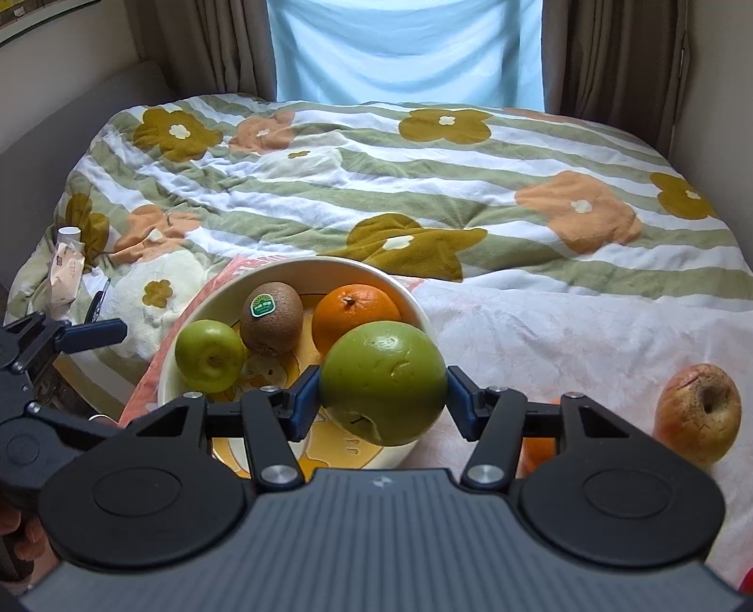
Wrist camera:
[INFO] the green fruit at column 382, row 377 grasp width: 4.6cm
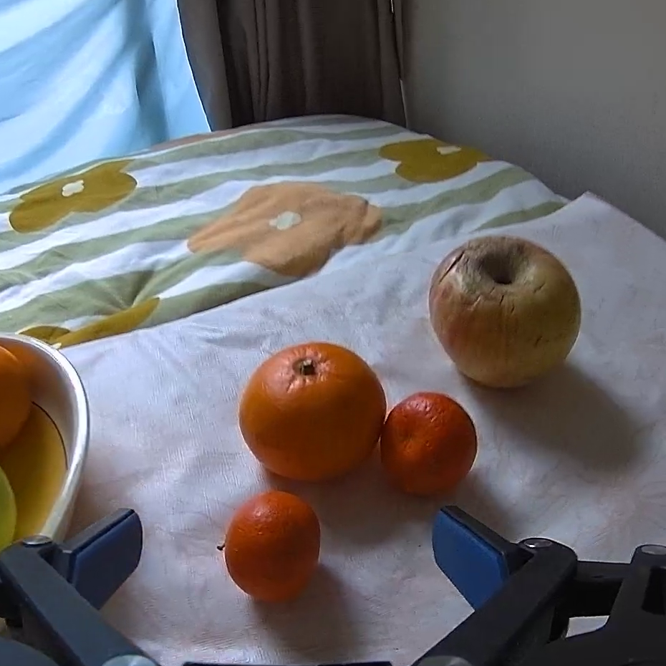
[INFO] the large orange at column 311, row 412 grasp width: 5.6cm
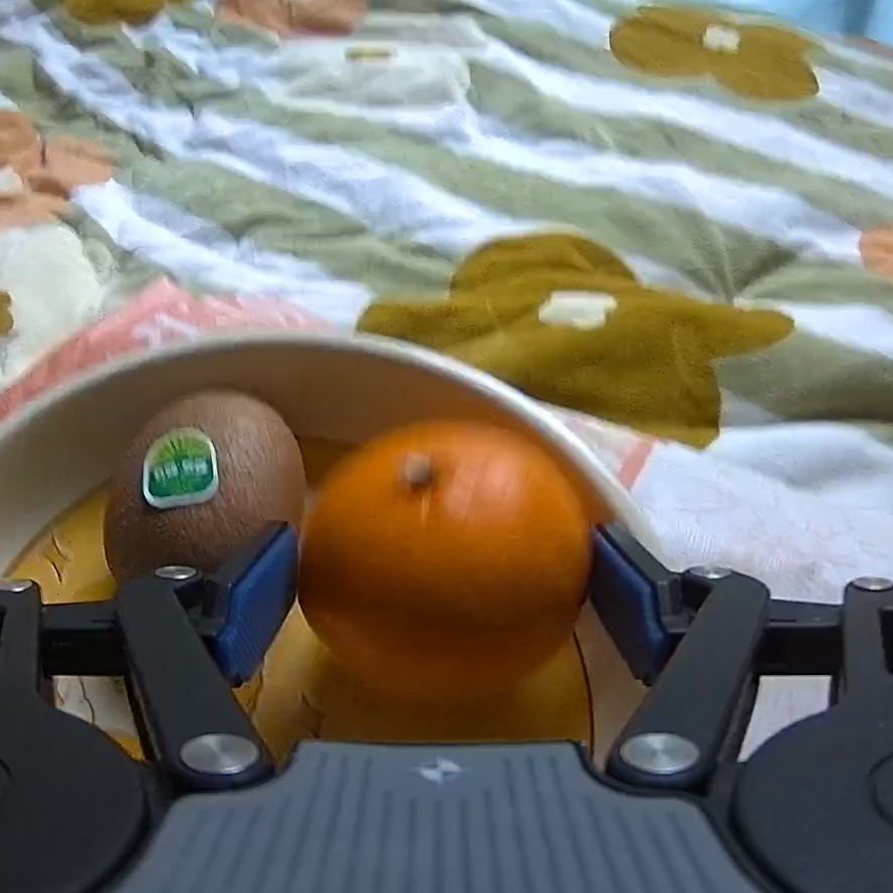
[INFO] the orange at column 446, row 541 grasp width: 5.0cm
